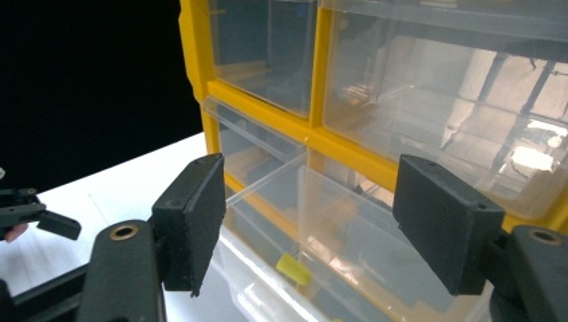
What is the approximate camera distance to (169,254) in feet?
0.232

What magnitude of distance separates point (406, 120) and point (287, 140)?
81mm

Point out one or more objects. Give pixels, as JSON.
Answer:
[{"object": "clear plastic drawer", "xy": [315, 222]}]

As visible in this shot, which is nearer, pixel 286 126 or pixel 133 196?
pixel 286 126

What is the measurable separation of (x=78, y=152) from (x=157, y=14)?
515 mm

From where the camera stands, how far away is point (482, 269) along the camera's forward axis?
71 mm

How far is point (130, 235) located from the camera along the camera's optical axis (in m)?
0.064

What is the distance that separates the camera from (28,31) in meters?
0.746

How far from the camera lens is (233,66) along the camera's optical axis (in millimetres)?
234

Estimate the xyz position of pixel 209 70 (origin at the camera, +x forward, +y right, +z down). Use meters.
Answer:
(0.252, -0.064, -0.078)

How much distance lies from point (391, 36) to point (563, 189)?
0.095 m

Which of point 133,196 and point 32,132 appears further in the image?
point 32,132

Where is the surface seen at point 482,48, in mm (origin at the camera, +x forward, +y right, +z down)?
(116, 80, -45)

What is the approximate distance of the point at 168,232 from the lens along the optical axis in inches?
2.73

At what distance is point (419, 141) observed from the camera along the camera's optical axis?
0.146 m

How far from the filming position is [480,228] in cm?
6.9

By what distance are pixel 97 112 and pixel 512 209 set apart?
1.076m

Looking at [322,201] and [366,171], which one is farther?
[322,201]
